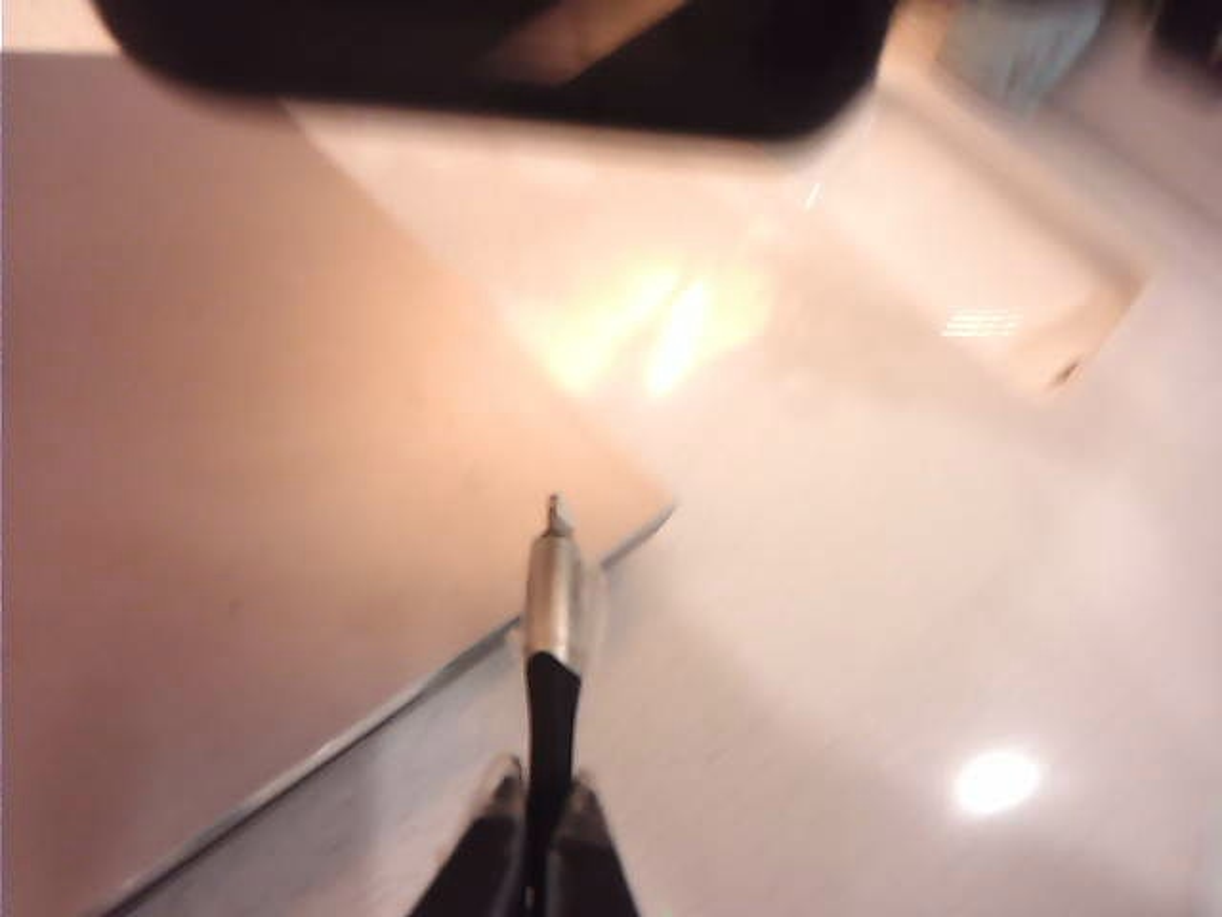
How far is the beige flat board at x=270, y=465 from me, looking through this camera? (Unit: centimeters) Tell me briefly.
Looking through the camera, the beige flat board at x=270, y=465 is about 19.8 cm away.
